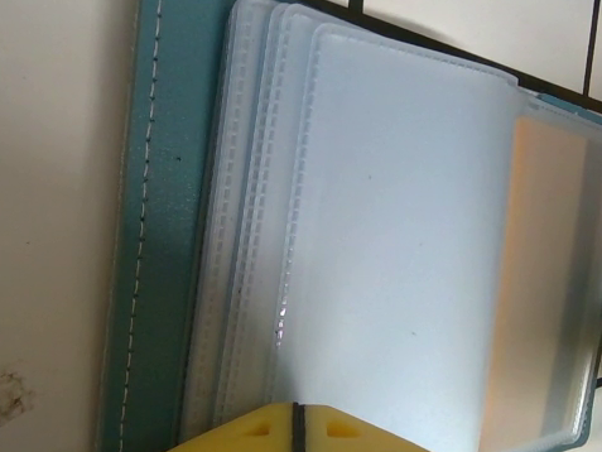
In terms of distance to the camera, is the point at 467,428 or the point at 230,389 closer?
the point at 230,389

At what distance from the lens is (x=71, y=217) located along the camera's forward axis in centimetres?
7.4

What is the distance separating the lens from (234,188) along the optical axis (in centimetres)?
7.7

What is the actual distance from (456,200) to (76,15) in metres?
0.07

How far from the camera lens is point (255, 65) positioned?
0.08 m

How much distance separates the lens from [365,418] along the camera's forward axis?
9.2 centimetres

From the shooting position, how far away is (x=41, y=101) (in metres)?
0.07

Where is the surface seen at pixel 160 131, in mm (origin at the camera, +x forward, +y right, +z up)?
(76, -21, 14)

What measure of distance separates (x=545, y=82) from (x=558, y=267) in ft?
0.18

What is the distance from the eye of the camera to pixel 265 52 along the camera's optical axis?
0.249 feet

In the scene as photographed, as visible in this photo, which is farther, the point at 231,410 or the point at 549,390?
the point at 549,390

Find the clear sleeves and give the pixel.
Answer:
(395,222)

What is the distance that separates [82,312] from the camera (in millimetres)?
76

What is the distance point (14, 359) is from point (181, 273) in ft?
0.09

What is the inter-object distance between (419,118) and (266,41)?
31 mm

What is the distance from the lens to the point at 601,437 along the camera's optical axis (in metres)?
0.20

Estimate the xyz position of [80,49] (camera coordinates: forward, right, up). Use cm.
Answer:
(7.3, -3.2, 2.6)

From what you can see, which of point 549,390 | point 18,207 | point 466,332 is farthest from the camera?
point 549,390
